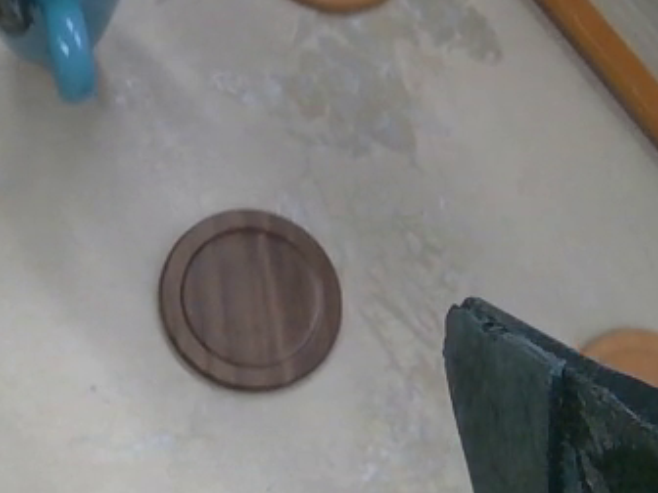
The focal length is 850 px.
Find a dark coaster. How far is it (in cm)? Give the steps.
Location: (247, 278)
Opposite edges: (161, 300), (341, 300)
Apparent size = 341 - 161 = 180 px
True size ~ 8.9 cm
Distance = focal length * true size / apparent size = 850 * 8.9 / 180 = 42.0 cm
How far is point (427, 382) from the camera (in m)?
0.418
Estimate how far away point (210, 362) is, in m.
0.398
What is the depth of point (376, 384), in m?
0.414
